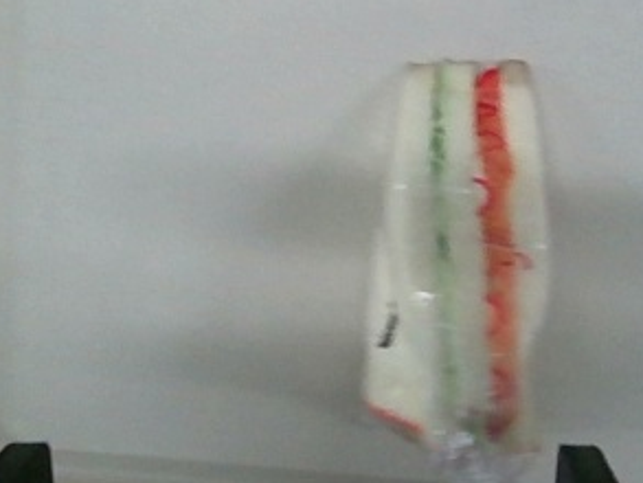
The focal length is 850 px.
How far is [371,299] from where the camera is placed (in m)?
0.327

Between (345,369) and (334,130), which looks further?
(345,369)

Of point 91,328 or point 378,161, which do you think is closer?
point 378,161

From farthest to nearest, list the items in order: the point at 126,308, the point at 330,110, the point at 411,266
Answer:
the point at 126,308, the point at 330,110, the point at 411,266

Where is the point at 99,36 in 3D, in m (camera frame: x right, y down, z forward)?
(-0.084, -0.078, 0.325)

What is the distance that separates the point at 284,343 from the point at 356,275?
4.2 cm

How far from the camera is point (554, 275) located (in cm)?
34.8

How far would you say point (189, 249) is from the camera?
0.348 metres

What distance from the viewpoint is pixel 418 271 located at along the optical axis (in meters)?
0.306

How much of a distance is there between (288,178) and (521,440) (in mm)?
132

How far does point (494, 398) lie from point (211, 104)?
153 millimetres

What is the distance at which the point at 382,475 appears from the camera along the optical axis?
375 millimetres

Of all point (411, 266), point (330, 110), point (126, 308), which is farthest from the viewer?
point (126, 308)

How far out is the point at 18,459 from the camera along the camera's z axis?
0.143 m

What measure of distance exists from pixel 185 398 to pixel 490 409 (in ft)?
0.435

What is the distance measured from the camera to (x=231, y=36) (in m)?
0.324

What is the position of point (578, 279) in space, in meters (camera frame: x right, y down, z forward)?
(0.106, 0.016, 0.348)

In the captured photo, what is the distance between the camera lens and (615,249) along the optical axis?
1.130 ft

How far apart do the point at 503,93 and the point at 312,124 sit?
75 millimetres

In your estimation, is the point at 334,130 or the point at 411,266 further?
the point at 334,130

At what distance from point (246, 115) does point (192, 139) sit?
0.024 m

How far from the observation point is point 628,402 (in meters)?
0.364

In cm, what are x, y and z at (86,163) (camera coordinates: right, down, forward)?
(-9.2, -3.1, 33.9)
